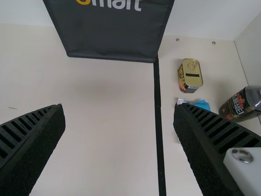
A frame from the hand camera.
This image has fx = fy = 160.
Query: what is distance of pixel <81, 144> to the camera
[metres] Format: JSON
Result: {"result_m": 0.413}
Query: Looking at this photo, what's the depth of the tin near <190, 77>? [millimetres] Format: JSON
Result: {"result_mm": 471}
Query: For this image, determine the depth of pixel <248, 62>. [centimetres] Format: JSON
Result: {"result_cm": 53.8}
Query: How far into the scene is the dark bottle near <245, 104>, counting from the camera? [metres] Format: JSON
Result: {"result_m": 0.378}
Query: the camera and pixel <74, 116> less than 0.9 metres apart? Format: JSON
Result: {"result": true}
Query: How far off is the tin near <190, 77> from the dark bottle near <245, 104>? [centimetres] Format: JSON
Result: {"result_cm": 15.3}
